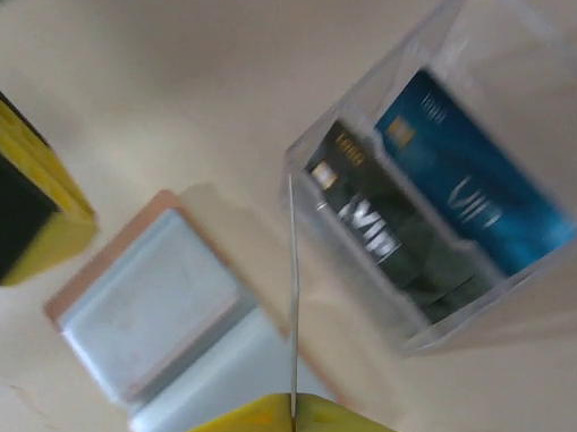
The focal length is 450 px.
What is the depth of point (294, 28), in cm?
24.4
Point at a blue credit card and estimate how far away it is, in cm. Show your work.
Location: (495, 208)
Edge pixels: (394, 102), (542, 256)
Size in pixels = √((542 − 394)² + (256 − 102)²) = 214 px
True size ≈ 8.4 cm
Distance from the camera = focal length × true size / size in pixels = 450 × 8.4 / 214 = 17.7 cm
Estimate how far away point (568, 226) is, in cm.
15.7
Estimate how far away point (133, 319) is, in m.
0.239
